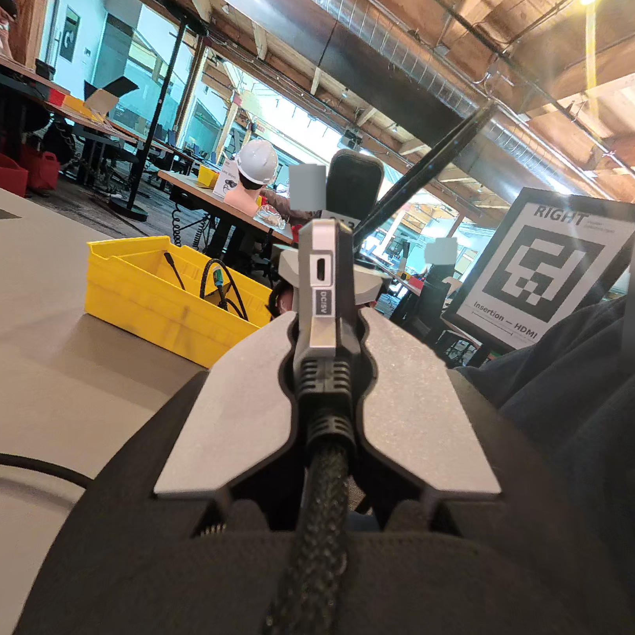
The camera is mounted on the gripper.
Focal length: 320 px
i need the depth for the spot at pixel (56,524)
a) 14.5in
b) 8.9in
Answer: b
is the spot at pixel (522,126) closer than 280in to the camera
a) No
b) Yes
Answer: b
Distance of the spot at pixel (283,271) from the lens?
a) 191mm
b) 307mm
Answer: a
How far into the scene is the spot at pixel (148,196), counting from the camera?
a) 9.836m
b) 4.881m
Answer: b
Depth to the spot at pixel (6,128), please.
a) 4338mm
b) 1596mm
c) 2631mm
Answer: c
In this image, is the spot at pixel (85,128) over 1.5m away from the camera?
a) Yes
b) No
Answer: a
